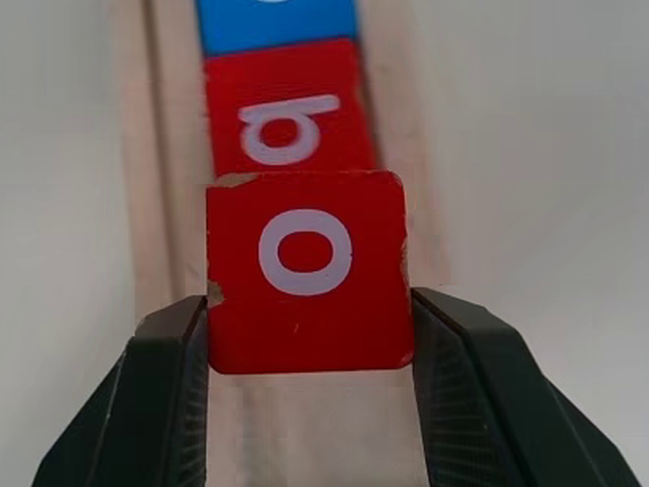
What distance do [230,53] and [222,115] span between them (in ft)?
0.043

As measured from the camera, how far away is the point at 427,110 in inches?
5.21

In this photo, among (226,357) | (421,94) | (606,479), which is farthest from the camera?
(421,94)

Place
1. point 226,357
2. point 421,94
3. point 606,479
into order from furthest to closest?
point 421,94
point 226,357
point 606,479

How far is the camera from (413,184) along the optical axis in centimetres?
12.6

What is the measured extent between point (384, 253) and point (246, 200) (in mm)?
23

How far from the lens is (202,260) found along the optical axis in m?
0.120

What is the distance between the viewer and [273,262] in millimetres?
95

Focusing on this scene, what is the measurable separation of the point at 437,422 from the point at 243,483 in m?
0.046

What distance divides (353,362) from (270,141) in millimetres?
48

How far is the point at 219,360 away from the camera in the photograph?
93 millimetres

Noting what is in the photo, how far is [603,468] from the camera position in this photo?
0.206 feet

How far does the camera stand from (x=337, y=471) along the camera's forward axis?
114 mm

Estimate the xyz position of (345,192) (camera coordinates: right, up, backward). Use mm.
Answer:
(3, 8, -97)

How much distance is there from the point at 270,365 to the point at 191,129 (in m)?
0.056

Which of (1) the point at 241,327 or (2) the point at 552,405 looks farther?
(1) the point at 241,327

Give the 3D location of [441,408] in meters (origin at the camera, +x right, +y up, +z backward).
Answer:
(0.015, -0.022, -0.082)

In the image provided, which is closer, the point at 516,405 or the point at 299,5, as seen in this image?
the point at 516,405

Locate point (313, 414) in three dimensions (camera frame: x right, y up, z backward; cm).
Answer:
(-0.2, -3.2, -11.6)

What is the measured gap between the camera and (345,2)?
126mm

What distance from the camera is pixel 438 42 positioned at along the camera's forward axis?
0.135 m
